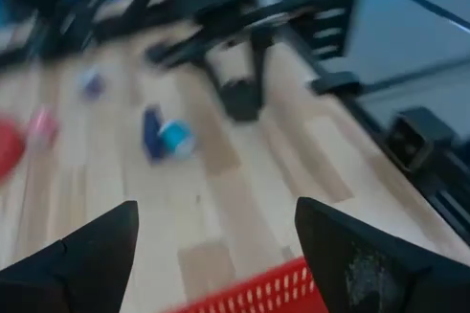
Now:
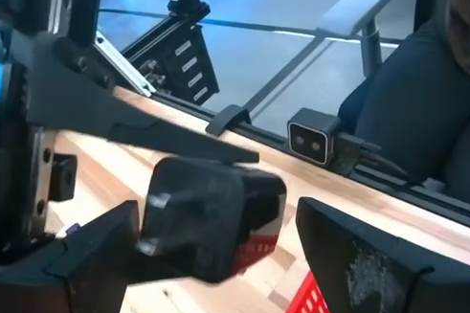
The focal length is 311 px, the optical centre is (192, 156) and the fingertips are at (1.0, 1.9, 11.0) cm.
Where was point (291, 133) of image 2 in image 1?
[394, 126]
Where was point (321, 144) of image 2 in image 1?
[416, 149]
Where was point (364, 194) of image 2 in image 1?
[429, 219]
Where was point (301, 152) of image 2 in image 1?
[391, 148]
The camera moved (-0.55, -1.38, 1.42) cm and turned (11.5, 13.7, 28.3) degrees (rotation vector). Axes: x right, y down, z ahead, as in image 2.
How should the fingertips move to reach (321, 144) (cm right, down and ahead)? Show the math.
In image 1: (416, 149)
Lens distortion: small, but there's too little parallax to triangulate reliably
Estimated depth ~ 29.9 cm
Right of the camera = (x - centre x) * depth / focal length = (321 - 192) * 29.9 / 311 = 12.4 cm
Down from the camera = (y - centre y) * depth / focal length = (144 - 156) * 29.9 / 311 = -1.2 cm
From the fingertips = (right, down, depth) - fingertips = (12.4, -1.2, 29.9) - (1.0, 1.9, 11.0) = (11.4, -3.1, 18.9) cm
Would the fingertips close on that exact spot? no
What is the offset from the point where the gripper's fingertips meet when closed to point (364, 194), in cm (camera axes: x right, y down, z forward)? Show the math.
In image 1: (429, 219)
Lens distortion: small, but there's too little parallax to triangulate reliably
Estimated depth ~ 29.1 cm
Right of the camera = (x - centre x) * depth / focal length = (364 - 192) * 29.1 / 311 = 16.1 cm
Down from the camera = (y - centre y) * depth / focal length = (194 - 156) * 29.1 / 311 = 3.6 cm
From the fingertips = (right, down, depth) - fingertips = (16.1, 3.6, 29.1) - (1.0, 1.9, 11.0) = (15.1, 1.7, 18.1) cm
Would the fingertips close on that exact spot? no
